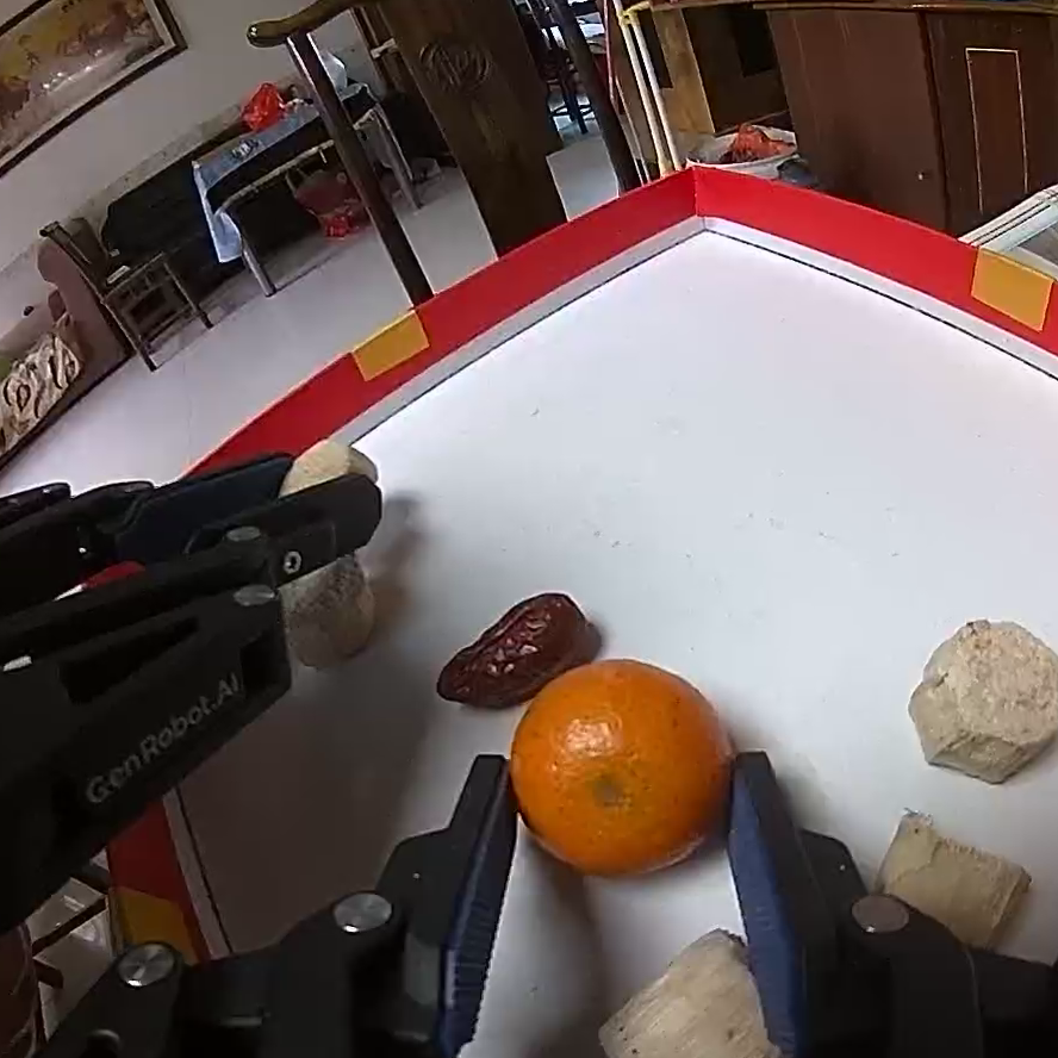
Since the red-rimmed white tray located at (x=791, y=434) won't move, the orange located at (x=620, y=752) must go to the right in the image to meet it.
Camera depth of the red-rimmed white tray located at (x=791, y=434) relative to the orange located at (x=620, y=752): farther.
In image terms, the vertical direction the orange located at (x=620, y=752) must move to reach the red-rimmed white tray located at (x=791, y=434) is up.
